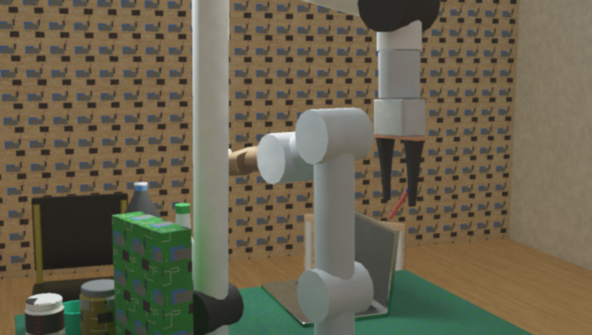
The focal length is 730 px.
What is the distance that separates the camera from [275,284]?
1921 mm

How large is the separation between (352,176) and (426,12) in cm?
38.3

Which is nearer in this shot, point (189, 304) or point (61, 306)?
point (189, 304)

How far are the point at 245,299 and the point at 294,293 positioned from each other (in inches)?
4.90

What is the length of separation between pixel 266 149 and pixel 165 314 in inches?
15.84

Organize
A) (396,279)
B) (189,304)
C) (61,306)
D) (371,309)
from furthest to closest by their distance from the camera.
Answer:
(396,279) > (371,309) > (61,306) > (189,304)

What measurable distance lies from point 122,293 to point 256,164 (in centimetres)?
39.7

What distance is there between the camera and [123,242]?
134.5 cm

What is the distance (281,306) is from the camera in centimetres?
176.9

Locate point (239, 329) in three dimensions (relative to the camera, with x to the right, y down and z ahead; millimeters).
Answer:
(-127, 362, 1625)

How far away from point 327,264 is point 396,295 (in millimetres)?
550

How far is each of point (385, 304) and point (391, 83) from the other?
0.770 meters

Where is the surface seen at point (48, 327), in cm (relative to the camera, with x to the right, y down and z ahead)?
(-45.6, 29.5, 134.1)

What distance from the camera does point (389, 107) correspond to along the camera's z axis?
3.649 ft

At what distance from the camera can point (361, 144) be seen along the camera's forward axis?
136.3cm

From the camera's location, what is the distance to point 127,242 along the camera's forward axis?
1.331m

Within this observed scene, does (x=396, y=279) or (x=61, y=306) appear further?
(x=396, y=279)

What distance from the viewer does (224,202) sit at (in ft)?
4.573

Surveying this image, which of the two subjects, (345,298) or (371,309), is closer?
(345,298)

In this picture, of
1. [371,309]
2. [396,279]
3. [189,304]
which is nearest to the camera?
[189,304]

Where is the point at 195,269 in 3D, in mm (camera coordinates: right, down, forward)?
(-197, 199, 1418)

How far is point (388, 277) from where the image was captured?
67.26 inches

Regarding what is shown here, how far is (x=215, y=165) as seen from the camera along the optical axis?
1.371m
